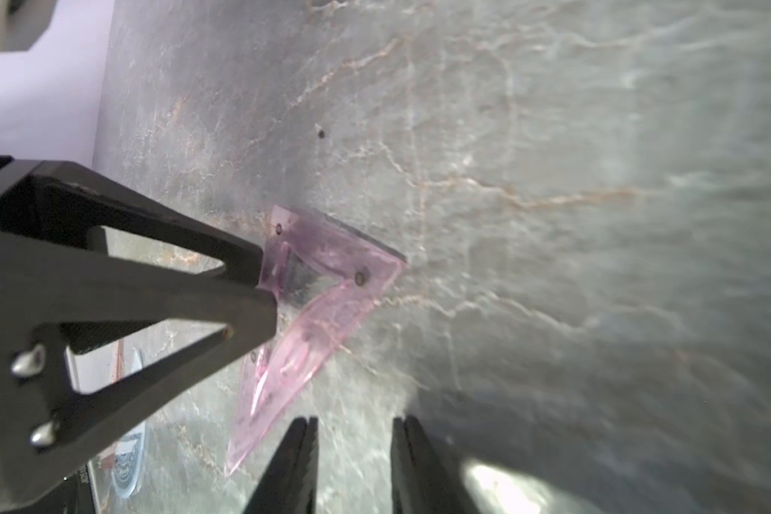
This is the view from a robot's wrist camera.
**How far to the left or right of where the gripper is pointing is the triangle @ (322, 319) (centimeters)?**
Best guess: 1.1cm left.

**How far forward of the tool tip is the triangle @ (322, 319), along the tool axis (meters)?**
Roughly 0.042m ahead of the tips.

